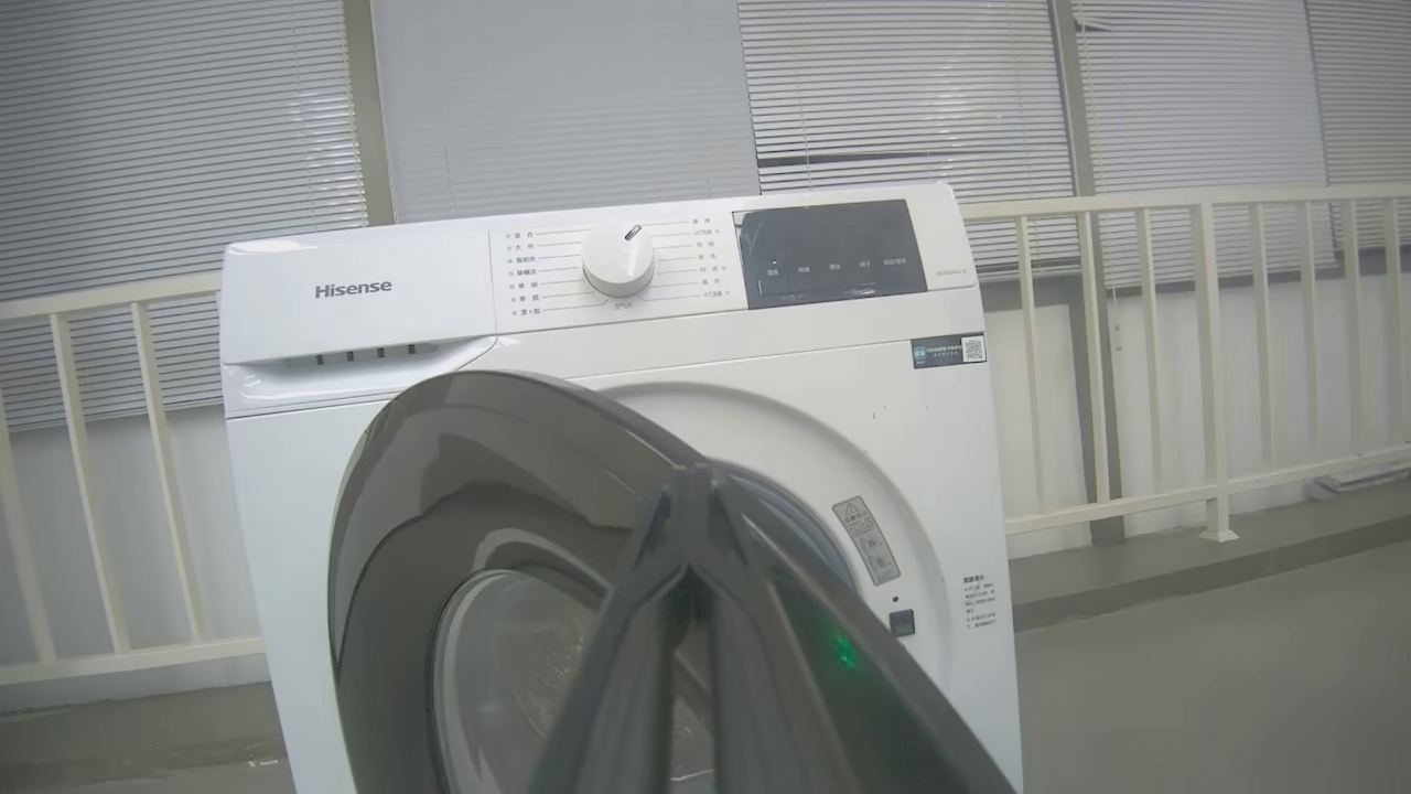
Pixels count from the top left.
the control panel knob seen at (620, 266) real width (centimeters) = 5.1
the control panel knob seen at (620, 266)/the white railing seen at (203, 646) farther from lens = white railing
